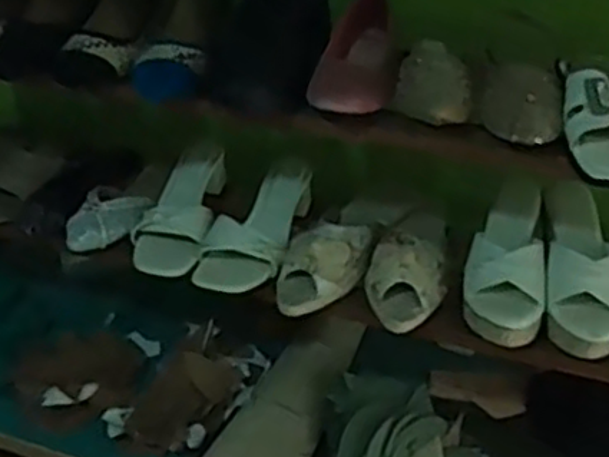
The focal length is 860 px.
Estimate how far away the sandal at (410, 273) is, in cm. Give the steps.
Endpoints: (406, 216), (406, 333)
True size ~ 13.5 cm
Size in the image = 333 - 216 = 117 px
Depth = focal length * true size / size in the image = 860 * 13.5 / 117 = 99.2 cm
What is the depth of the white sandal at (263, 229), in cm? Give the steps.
Endpoints: (290, 158), (224, 293)
True size ~ 18.5 cm
Size in the image = sqrt((290 - 224)**2 + (293 - 158)**2) = 150 px
Depth = focal length * true size / size in the image = 860 * 18.5 / 150 = 106.1 cm
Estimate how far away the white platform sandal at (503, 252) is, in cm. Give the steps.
Endpoints: (509, 178), (509, 348)
True size ~ 19.0 cm
Size in the image = 348 - 178 = 170 px
Depth = focal length * true size / size in the image = 860 * 19.0 / 170 = 96.1 cm
